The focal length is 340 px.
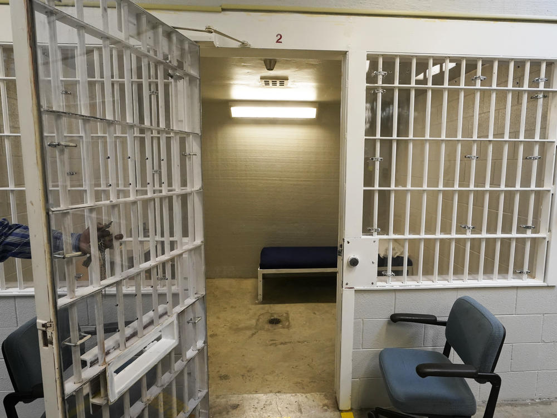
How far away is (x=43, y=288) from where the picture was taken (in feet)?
3.45

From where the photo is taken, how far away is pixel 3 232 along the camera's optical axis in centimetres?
144

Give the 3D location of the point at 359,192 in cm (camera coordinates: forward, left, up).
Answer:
(203, -49, 10)

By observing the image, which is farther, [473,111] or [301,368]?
[301,368]

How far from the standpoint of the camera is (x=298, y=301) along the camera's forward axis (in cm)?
402

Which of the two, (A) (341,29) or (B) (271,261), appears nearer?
(A) (341,29)

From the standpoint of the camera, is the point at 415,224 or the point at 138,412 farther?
the point at 415,224

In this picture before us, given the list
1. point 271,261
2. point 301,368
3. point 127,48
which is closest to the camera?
point 127,48

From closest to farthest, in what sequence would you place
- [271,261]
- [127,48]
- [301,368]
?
[127,48] → [301,368] → [271,261]

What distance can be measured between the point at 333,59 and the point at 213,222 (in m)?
3.07

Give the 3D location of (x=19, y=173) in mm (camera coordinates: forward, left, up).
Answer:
(2006, 1536, 210)

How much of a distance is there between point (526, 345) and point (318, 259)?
2.19 m

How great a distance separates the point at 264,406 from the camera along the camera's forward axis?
227 cm

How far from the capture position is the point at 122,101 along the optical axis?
6.52 ft

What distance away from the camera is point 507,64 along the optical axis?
2070 mm

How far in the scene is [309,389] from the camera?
2.44 metres

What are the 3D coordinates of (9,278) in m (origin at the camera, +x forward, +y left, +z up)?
(2.04, 1.62, -0.42)

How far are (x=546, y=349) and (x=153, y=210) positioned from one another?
2.61m

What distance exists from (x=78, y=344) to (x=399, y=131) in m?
1.93

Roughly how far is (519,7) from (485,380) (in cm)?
208

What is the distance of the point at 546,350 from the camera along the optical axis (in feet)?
7.36

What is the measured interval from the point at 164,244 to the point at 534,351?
8.04ft

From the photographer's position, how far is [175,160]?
1635 millimetres
